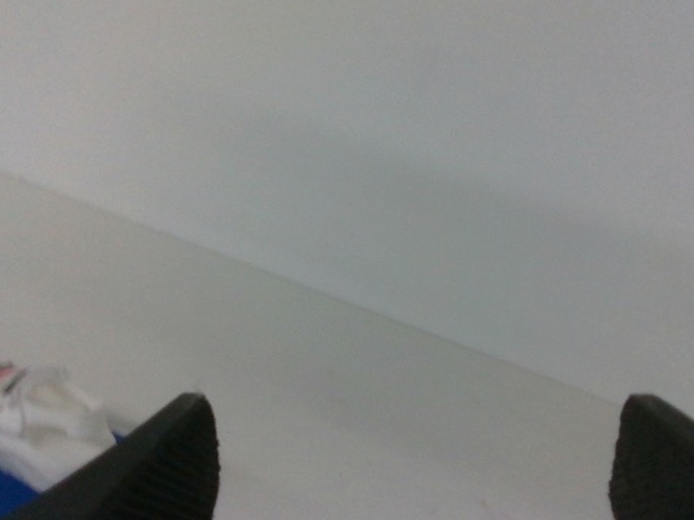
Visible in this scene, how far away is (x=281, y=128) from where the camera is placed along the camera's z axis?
0.660m

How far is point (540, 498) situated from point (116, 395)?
0.301 metres

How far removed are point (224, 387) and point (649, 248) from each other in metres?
0.378

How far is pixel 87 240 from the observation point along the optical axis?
0.641 metres

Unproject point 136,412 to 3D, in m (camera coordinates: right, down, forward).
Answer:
(-0.138, 0.100, 0.449)

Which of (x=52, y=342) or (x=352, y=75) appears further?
(x=352, y=75)

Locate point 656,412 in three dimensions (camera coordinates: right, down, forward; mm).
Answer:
(49, 24, 102)

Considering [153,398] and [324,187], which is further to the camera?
[324,187]

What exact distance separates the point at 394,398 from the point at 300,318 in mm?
129

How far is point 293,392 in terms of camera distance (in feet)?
1.677

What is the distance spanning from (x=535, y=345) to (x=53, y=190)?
52.6cm

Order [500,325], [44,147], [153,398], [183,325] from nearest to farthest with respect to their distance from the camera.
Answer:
[153,398] → [183,325] → [500,325] → [44,147]

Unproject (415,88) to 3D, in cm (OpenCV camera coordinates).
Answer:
(6.2, -15.4, 59.7)

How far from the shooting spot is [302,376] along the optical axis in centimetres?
53.2

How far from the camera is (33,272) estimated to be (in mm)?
568

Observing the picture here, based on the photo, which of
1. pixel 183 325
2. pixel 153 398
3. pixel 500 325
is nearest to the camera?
pixel 153 398

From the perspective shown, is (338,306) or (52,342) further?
(338,306)

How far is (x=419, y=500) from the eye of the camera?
0.434m

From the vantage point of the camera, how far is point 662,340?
0.595 meters

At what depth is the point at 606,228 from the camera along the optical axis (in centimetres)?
58.0

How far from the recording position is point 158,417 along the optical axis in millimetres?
102

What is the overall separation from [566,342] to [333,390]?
24.2cm

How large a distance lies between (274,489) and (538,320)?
323 mm
